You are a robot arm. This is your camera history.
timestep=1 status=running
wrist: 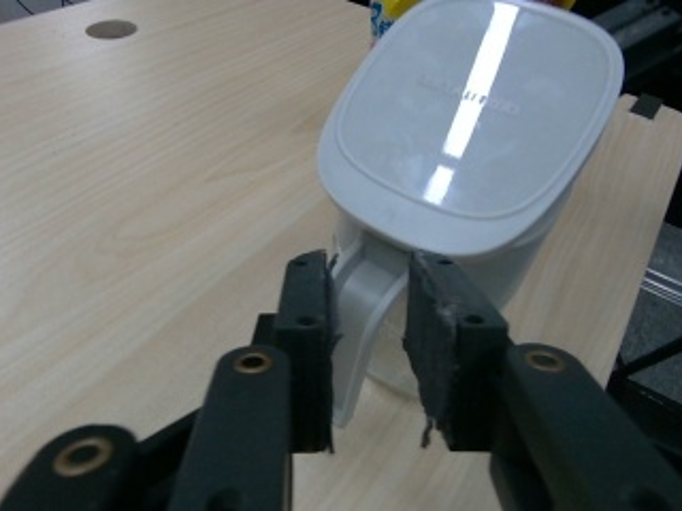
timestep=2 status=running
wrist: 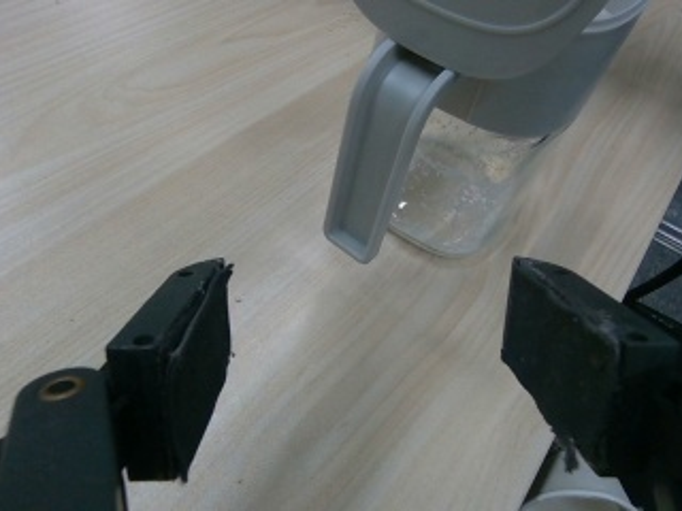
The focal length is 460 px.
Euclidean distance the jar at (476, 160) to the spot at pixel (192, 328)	118 mm
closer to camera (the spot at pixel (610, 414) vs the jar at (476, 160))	the spot at pixel (610, 414)
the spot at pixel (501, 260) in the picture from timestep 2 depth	206 mm
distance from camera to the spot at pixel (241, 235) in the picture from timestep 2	197 mm
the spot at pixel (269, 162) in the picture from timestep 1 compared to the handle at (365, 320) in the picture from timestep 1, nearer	the handle at (365, 320) in the picture from timestep 1
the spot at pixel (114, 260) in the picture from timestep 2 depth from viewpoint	181 mm
